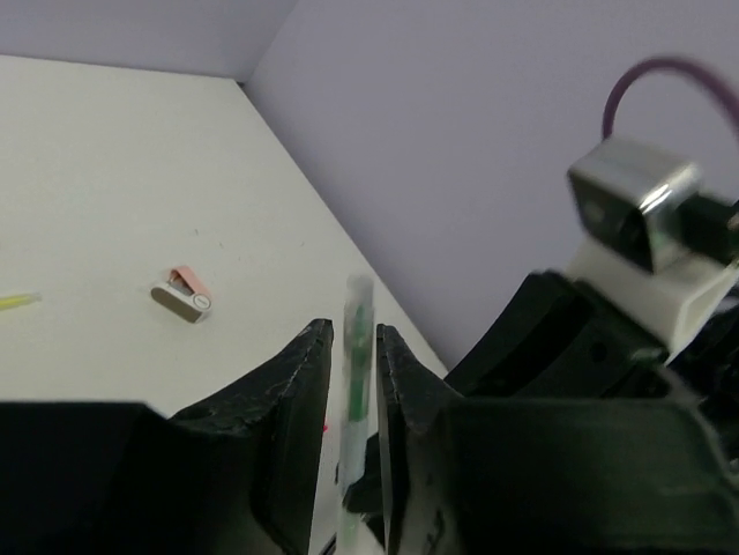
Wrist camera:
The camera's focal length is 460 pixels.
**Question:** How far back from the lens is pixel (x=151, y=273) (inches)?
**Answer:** around 20.6 inches

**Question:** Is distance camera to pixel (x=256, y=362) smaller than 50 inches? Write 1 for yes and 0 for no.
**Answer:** 1

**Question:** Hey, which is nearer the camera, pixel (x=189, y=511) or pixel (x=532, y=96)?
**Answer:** pixel (x=189, y=511)

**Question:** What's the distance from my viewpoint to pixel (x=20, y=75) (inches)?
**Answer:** around 21.7 inches

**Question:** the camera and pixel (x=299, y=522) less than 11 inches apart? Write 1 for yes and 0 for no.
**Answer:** 1

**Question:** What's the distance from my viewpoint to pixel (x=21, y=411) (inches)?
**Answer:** around 1.3 inches

